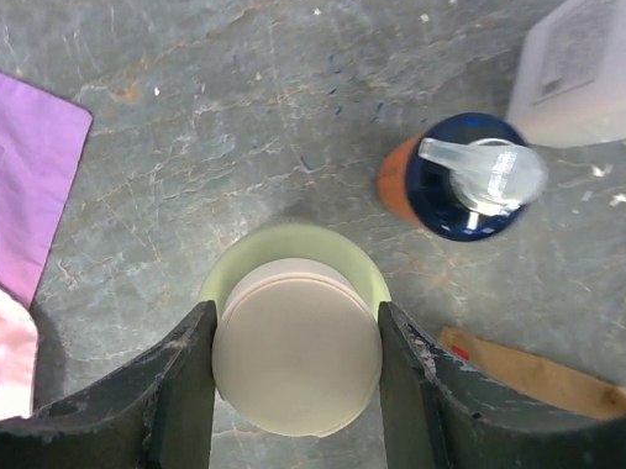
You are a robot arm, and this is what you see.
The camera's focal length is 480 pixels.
Say which is nearer to the lens: pixel 593,433 or the white rectangular bottle at 615,54.
Pixel 593,433

Is pixel 448,259 in excess of 22 cm from the lens? Yes or no?
Yes

Distance from camera to pixel 125,340: does it exceed 20 cm? Yes or no?
Yes

